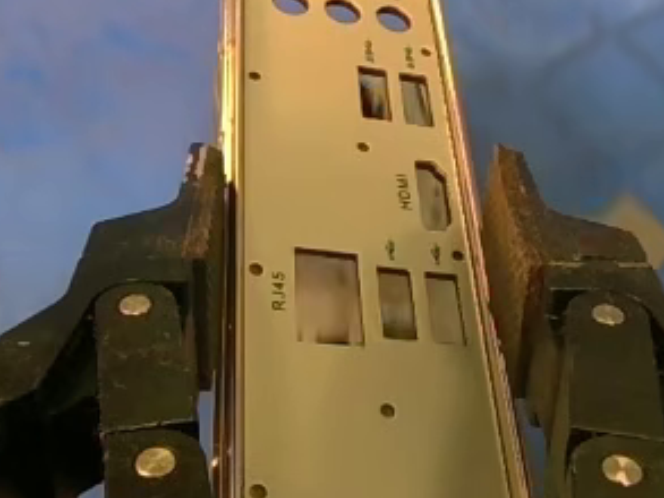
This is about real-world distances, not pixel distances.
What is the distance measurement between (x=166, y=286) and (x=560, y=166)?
12.4cm

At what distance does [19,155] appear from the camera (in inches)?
8.45

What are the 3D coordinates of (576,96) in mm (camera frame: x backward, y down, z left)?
(-237, -37, -59)

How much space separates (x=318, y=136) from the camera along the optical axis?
0.559 ft

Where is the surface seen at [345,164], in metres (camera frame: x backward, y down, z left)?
(-0.168, -0.015, -0.002)

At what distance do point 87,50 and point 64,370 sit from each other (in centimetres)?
13.6

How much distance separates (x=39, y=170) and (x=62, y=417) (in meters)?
0.11

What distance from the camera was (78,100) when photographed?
0.735 feet

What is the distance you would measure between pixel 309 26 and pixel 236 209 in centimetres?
4.9

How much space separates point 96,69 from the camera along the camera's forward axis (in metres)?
0.23

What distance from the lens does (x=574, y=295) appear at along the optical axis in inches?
5.10

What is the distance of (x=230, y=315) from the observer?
5.74 inches

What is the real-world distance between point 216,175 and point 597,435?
0.258 ft

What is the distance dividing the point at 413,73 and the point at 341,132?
0.90 inches

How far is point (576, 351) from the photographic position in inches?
4.52

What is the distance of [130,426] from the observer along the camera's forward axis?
0.10 metres

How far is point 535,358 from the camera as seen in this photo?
0.14 m

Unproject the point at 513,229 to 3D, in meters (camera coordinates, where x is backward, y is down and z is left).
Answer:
(-0.145, -0.003, -0.026)
